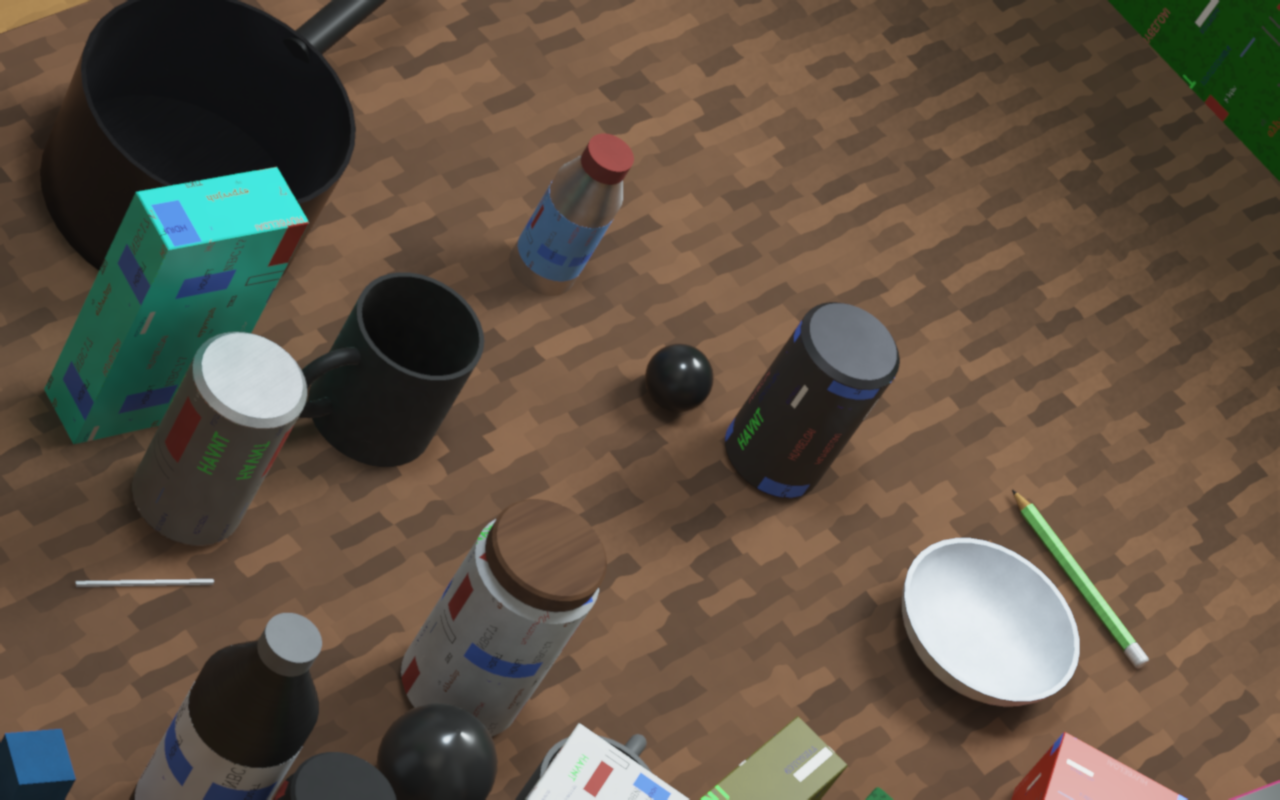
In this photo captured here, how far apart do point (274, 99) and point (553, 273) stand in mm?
204

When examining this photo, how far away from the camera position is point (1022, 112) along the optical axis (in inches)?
107.16

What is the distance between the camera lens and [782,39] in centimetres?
266.7

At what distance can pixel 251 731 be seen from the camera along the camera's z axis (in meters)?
1.968

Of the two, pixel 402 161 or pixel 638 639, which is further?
pixel 402 161

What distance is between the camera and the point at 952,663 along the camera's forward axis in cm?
236.9

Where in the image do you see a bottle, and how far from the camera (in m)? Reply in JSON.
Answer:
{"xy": [240, 719], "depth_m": 1.966}

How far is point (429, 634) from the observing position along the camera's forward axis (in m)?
2.159

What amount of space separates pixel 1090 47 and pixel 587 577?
2.799 feet

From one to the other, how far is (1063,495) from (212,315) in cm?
62.6

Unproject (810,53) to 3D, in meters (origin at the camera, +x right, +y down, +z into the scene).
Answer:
(0.118, -0.239, 2.670)

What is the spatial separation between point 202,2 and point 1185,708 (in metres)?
0.753

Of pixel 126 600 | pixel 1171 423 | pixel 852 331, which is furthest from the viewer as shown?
pixel 1171 423

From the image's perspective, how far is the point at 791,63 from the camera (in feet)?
8.712

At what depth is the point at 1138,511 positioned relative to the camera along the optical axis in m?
2.522

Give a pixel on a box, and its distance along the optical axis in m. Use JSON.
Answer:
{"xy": [171, 296], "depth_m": 2.122}

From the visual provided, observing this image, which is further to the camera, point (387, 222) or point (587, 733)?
point (387, 222)

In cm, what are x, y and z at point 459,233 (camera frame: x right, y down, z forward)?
(-11.4, -10.5, 243.0)

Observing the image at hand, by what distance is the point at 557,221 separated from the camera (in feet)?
7.814
